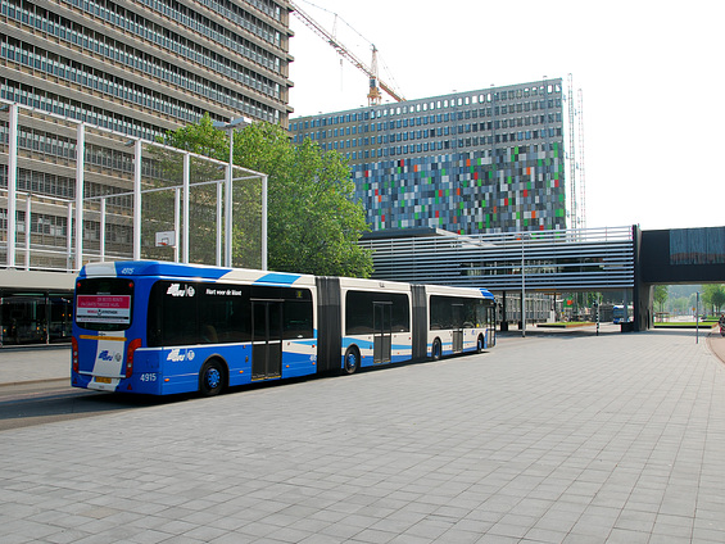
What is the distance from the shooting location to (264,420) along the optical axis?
1085cm

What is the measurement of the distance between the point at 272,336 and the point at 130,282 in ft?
13.8

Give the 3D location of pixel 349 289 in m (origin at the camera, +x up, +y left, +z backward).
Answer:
(-0.54, 0.40, -19.68)

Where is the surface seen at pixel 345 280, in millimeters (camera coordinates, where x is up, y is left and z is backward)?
(-259, 518, -19746)

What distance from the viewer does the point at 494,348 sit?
33627 millimetres

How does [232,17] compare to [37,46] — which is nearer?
[37,46]

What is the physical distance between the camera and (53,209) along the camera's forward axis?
95.1 feet

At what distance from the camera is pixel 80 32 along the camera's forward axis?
5397cm

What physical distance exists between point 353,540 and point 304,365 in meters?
12.5

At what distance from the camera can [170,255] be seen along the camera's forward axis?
26.8m

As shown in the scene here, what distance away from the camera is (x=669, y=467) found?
743cm

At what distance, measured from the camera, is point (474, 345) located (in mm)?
28766

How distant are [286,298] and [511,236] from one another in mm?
48758

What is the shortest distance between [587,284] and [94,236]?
43009mm

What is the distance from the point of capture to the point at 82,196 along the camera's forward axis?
26.5 m

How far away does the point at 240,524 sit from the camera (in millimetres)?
5303

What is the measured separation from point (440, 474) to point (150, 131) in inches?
2337

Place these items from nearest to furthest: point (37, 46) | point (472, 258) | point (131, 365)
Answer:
1. point (131, 365)
2. point (37, 46)
3. point (472, 258)

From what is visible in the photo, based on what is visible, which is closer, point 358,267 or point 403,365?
point 403,365

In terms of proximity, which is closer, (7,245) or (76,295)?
(76,295)

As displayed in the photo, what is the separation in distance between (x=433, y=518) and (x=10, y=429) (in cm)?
788

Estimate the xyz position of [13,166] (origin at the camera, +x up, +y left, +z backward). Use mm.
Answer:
(4079, 13453, -24426)

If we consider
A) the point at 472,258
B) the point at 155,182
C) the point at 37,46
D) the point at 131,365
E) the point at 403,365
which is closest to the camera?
the point at 131,365
